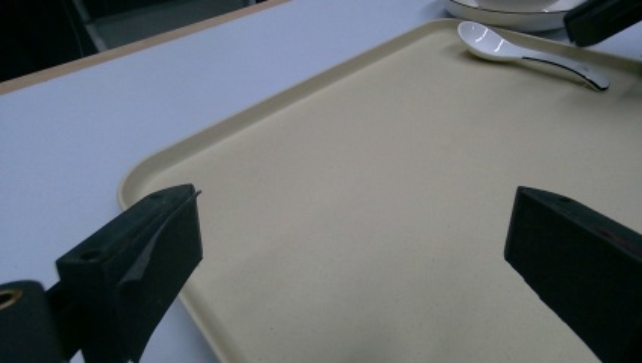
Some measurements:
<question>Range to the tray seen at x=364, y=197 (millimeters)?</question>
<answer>199 millimeters.</answer>
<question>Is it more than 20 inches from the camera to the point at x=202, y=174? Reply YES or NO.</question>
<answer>NO.</answer>
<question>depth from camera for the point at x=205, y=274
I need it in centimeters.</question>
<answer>16.5 centimeters.</answer>
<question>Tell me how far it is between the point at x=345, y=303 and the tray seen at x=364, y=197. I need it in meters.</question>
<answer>0.068 meters.</answer>
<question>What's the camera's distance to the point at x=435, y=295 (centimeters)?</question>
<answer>15.3 centimeters.</answer>
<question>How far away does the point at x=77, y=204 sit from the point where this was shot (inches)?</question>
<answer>8.1 inches.</answer>
